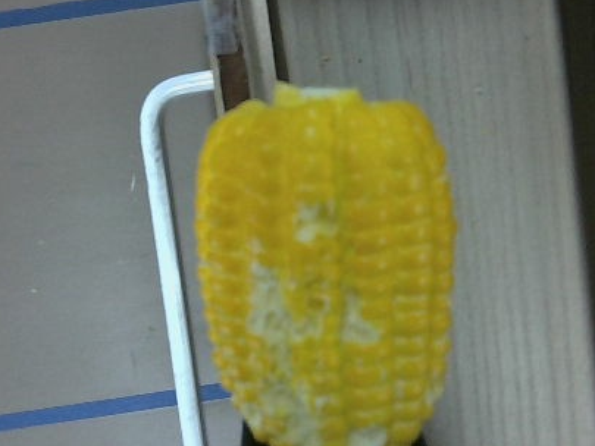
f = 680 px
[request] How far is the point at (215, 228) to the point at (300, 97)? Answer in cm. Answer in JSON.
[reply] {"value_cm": 2.9}
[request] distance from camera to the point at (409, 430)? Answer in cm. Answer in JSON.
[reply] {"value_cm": 12.3}
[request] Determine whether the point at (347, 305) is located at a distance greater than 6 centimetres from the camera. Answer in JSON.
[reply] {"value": true}
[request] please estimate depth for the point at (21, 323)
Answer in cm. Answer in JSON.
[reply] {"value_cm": 39.4}
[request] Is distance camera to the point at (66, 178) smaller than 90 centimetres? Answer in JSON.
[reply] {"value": true}
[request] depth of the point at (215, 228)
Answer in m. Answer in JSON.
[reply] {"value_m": 0.123}
